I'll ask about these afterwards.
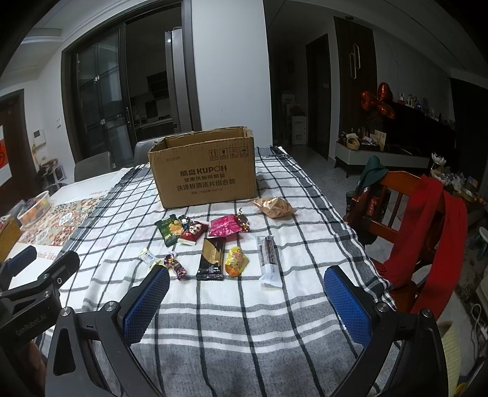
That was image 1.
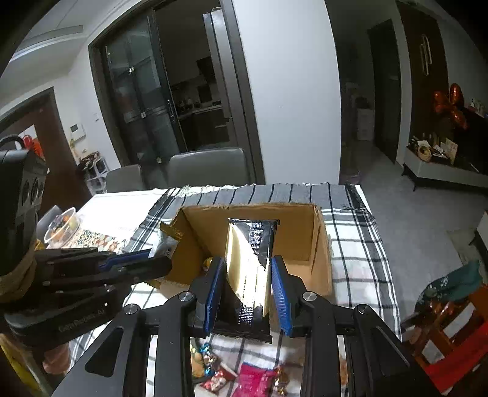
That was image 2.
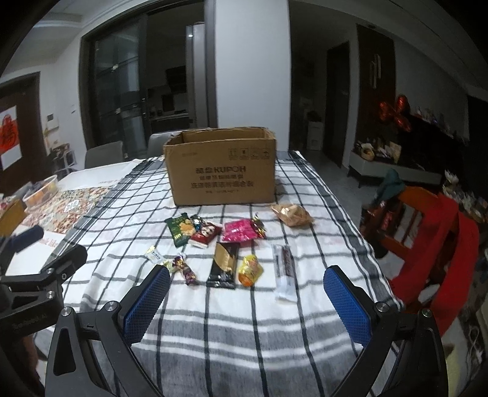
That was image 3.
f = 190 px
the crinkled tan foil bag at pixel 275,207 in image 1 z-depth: 35.1 cm
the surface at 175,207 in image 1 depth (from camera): 44.1 cm
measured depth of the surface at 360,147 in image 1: 197.6 cm
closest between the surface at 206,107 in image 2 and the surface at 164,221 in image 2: the surface at 164,221 in image 2
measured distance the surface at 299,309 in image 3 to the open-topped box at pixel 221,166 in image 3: 29.6 cm
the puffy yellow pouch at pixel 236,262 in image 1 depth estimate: 27.4 cm
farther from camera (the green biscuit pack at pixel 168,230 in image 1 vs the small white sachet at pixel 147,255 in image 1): the green biscuit pack
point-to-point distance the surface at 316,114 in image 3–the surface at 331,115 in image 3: 43.1 cm
